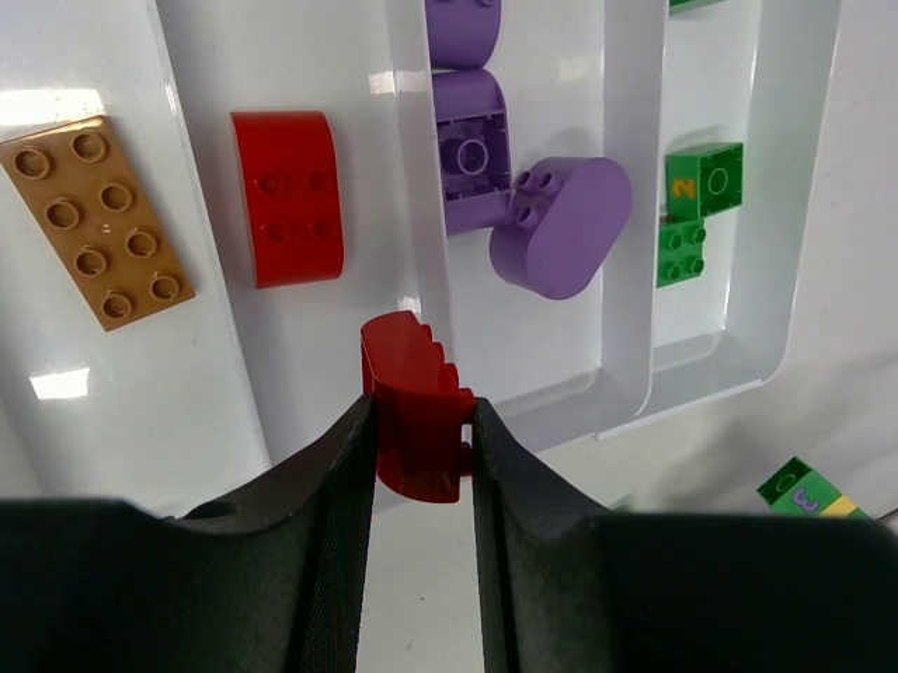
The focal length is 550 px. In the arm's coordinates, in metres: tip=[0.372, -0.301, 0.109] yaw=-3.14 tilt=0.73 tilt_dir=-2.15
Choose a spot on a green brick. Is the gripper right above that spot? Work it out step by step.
Green brick: at (706, 171)
Where the gripper would land: (425, 405)
Offset right in the picture ≈ 0.181 m
Offset up in the picture ≈ 0.064 m
Picture right, in the arm's axes = (cos(yaw), sin(yaw)) = (cos(-3.14), sin(-3.14)) = (-1.000, -0.002)
Picture up, in the arm's axes = (-sin(yaw), cos(yaw)) = (0.002, -1.000)
Move = offset right * picture right + offset up * picture up = 0.181 * (-1.000, -0.002) + 0.064 * (0.002, -1.000) = (-0.181, -0.064) m
New position = tip + move = (0.372, -0.301) + (-0.181, -0.064) = (0.191, -0.365) m
Length of the move = sqrt((-0.181)^2 + (-0.064)^2) = 0.192 m
Lined up (within 0.02 m)? 0.192 >= 0.02, so no
